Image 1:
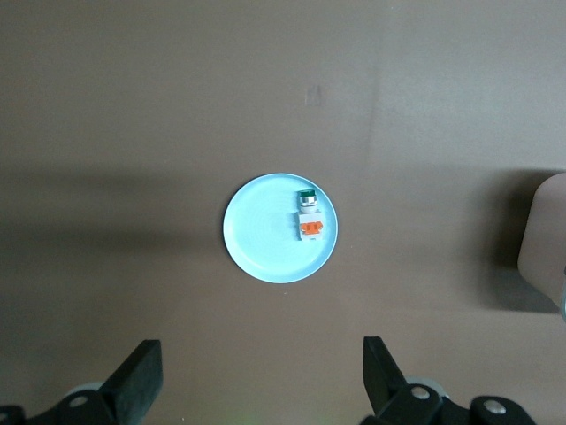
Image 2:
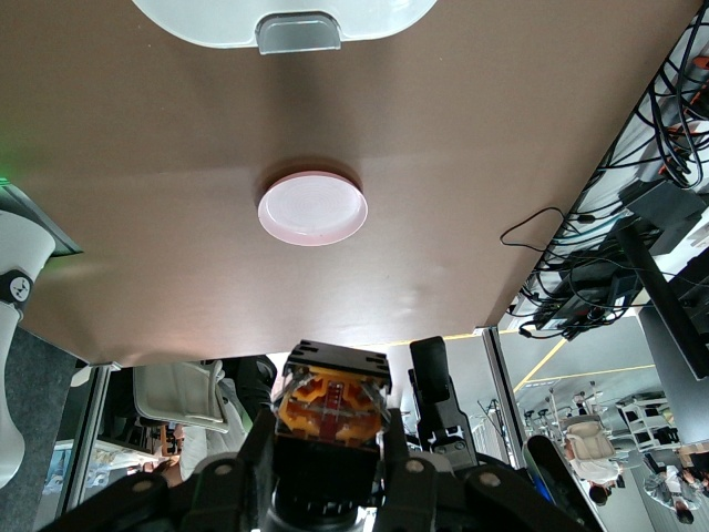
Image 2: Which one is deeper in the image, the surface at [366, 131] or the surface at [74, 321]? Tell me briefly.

The farther one is the surface at [74, 321].

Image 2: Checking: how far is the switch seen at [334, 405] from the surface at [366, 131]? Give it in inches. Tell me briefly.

Just about 21.2 inches.

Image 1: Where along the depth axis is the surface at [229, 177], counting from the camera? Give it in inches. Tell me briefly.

I'd estimate 21.6 inches.

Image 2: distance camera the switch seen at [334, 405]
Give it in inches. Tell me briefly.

5.5 inches or so.

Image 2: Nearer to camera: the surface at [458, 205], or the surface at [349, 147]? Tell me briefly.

The surface at [349, 147] is in front.

